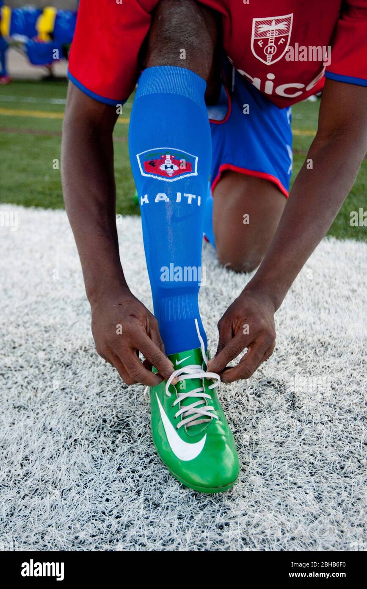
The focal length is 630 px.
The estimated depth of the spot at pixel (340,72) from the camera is 857 millimeters.
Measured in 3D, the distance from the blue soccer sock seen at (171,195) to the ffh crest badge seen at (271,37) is 339 millimeters.
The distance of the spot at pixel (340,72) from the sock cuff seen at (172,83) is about 232 millimeters.
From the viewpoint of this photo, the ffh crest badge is 968 millimeters away.
